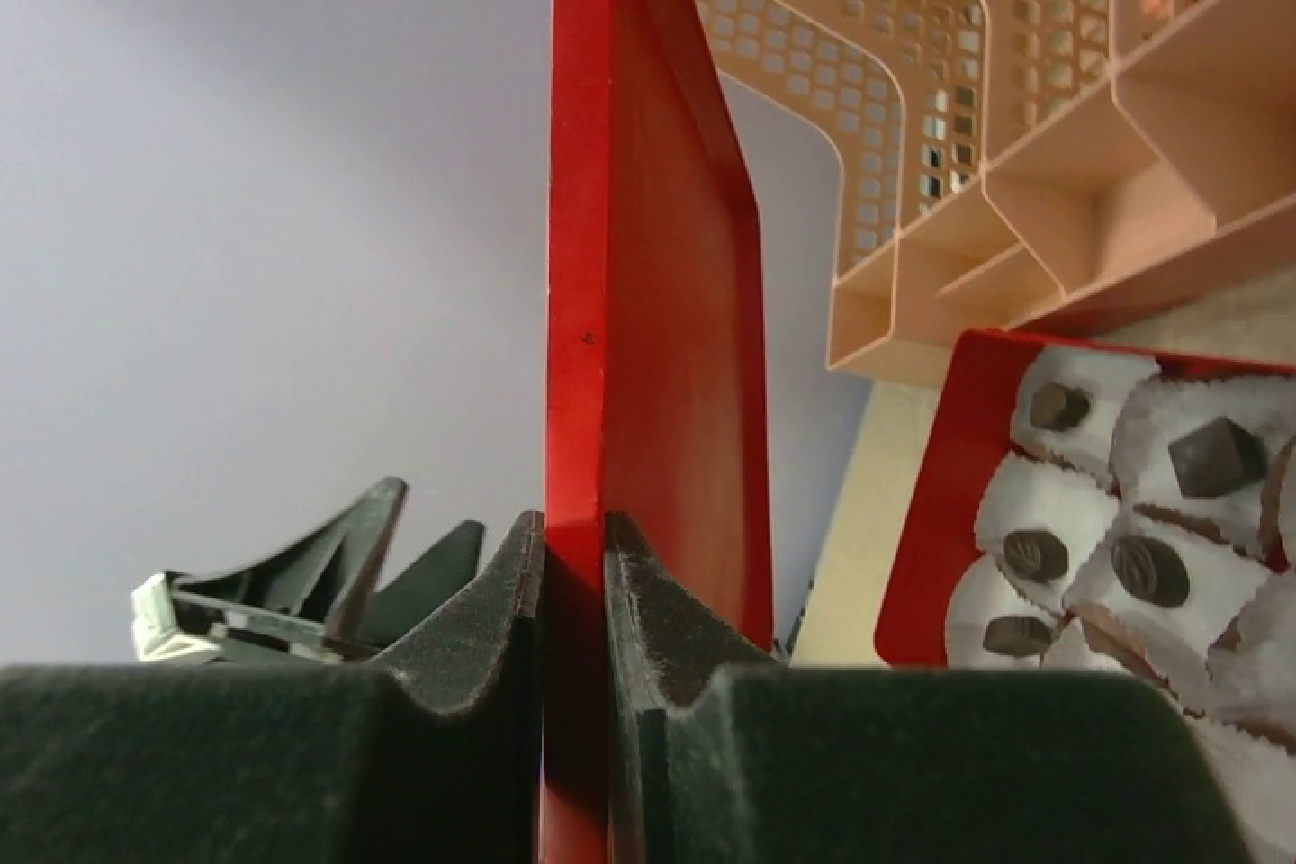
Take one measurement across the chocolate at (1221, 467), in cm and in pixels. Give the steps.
True span ≈ 2.9 cm
Edge pixels: (1204, 425), (1231, 491)
Apparent span = √((1231 - 1204)² + (491 - 425)²) = 71 px
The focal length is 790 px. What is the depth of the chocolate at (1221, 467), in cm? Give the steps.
Depth = focal length · true span / apparent span = 790 · 2.9 / 71 = 32.3 cm
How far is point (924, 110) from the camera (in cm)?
48.7
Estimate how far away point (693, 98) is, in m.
0.224
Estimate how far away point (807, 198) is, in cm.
66.2
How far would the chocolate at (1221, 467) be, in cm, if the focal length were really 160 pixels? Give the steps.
Depth = focal length · true span / apparent span = 160 · 2.9 / 71 = 6.5 cm
